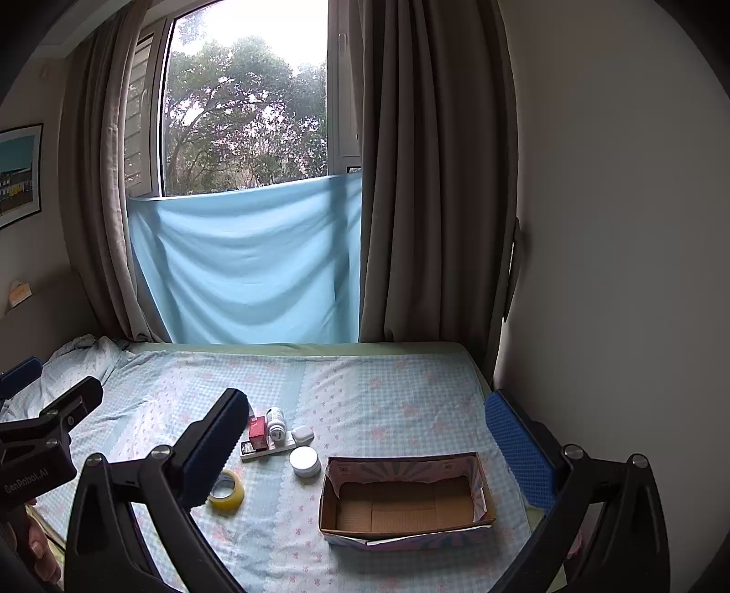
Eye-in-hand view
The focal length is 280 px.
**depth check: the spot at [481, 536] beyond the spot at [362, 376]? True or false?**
false

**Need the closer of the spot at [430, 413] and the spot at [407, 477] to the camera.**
the spot at [407, 477]

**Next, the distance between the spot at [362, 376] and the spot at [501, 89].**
111.8 cm

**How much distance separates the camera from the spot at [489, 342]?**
102.6 cm

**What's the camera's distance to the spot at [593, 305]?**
52.0 cm

